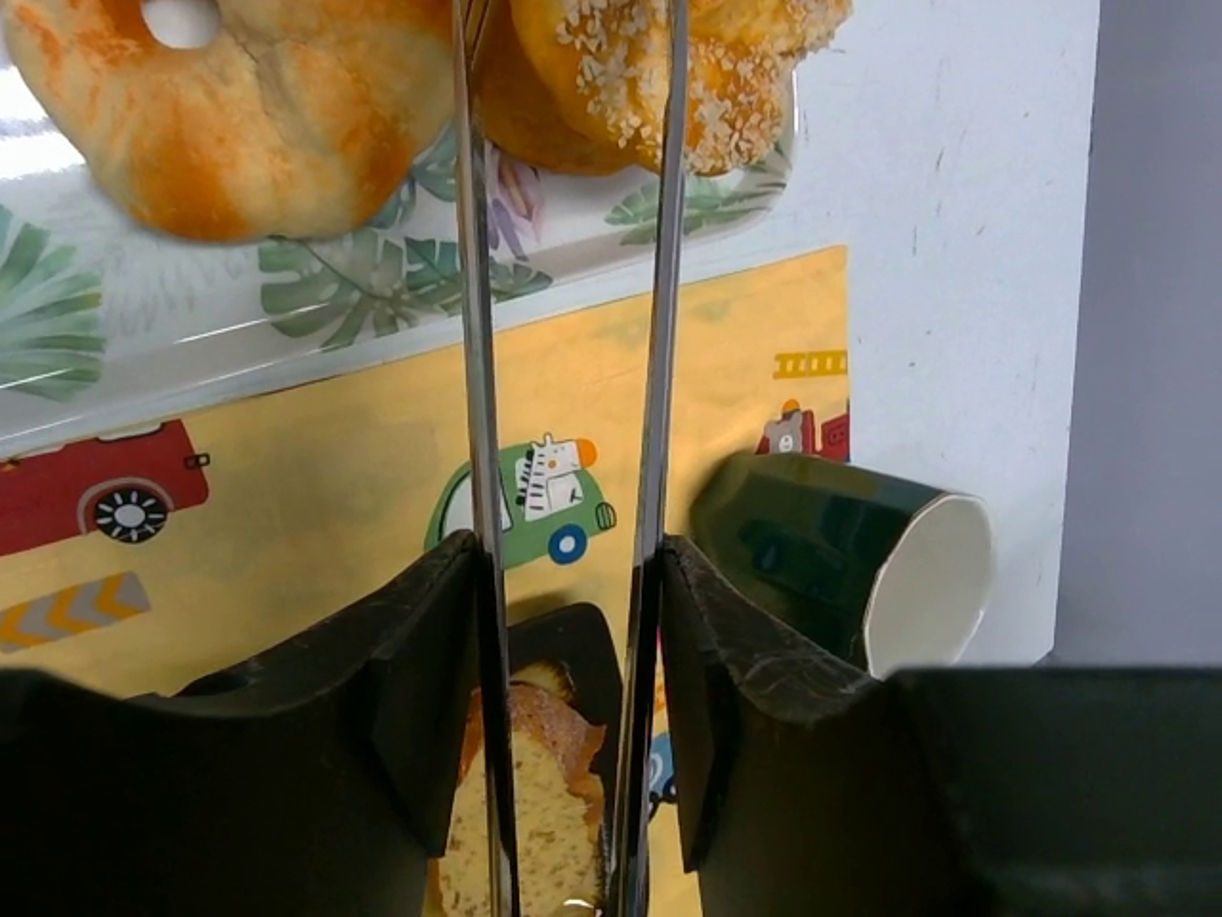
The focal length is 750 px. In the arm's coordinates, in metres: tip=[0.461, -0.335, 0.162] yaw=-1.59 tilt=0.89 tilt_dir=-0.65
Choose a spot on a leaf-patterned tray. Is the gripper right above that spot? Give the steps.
Leaf-patterned tray: at (121, 314)
Spot straight below the gripper: (351, 446)
Error right in the picture ≈ -0.064 m
Error up in the picture ≈ 0.046 m
Picture right, in the arm's axes = (cos(yaw), sin(yaw)) = (cos(-1.59), sin(-1.59)) = (-0.019, -1.000)
Picture up, in the arm's axes = (-sin(yaw), cos(yaw)) = (1.000, -0.019)
Move = error right × picture right + error up × picture up = -0.064 × (-0.019, -1.000) + 0.046 × (1.000, -0.019) = (0.047, 0.063) m
Goal = tip + move = (0.461, -0.335) + (0.047, 0.063) = (0.508, -0.272) m
Distance to move = √(0.047² + 0.063²) = 0.079 m
Lined up (within 0.02 m)? 0.079 ≥ 0.02, so no
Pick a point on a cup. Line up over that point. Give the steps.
Cup: at (871, 562)
Spot straight below the gripper: (351, 446)
Error right in the picture ≈ 0.147 m
Error up in the picture ≈ -0.041 m
Picture right, in the arm's axes = (cos(yaw), sin(yaw)) = (cos(-1.59), sin(-1.59)) = (-0.019, -1.000)
Picture up, in the arm's axes = (-sin(yaw), cos(yaw)) = (1.000, -0.019)
Move = error right × picture right + error up × picture up = 0.147 × (-0.019, -1.000) + (-0.041) × (1.000, -0.019) = (-0.044, -0.146) m
Goal = tip + move = (0.461, -0.335) + (-0.044, -0.146) = (0.417, -0.481) m
Distance to move = √((-0.044)² + (-0.146)²) = 0.152 m
Lined up before the move (within 0.02 m)? 0.152 ≥ 0.02, so no
